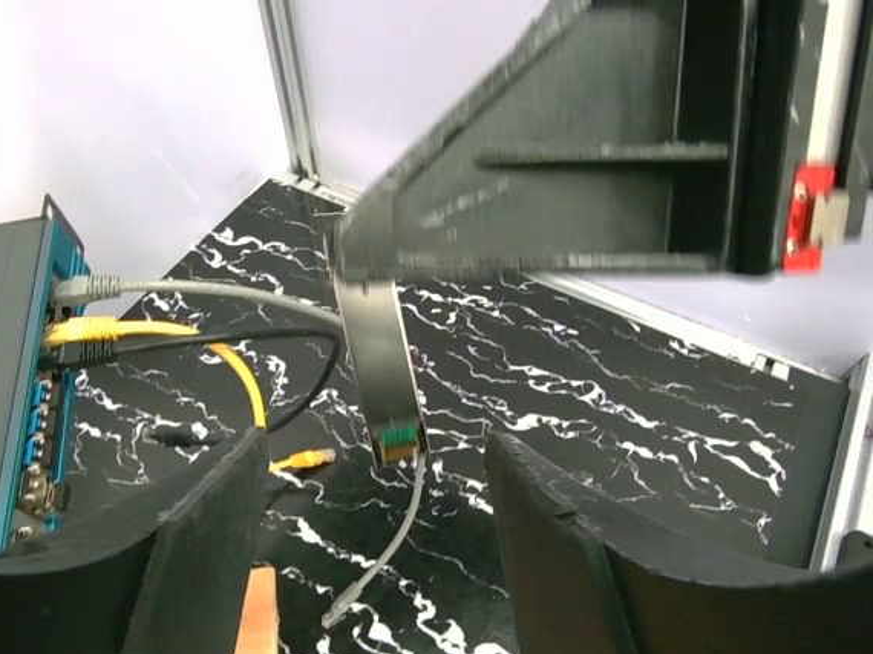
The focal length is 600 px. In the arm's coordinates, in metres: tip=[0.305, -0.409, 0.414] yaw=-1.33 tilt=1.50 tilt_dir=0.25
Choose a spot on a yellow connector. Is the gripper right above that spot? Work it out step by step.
Yellow connector: at (313, 458)
Spot straight below the gripper: (377, 450)
Offset right in the picture ≈ -0.085 m
Offset up in the picture ≈ 0.201 m
Picture right, in the arm's axes = (cos(yaw), sin(yaw)) = (cos(-1.33), sin(-1.33)) = (0.238, -0.971)
Picture up, in the arm's axes = (-sin(yaw), cos(yaw)) = (0.971, 0.238)
Move = offset right * picture right + offset up * picture up = -0.085 * (0.238, -0.971) + 0.201 * (0.971, 0.238) = (0.175, 0.130) m
Goal = tip + move = (0.305, -0.409) + (0.175, 0.130) = (0.480, -0.279) m
Distance to move = sqrt(0.175^2 + 0.130^2) = 0.218 m
Lined up (within 0.02 m)? 0.218 >= 0.02, so no
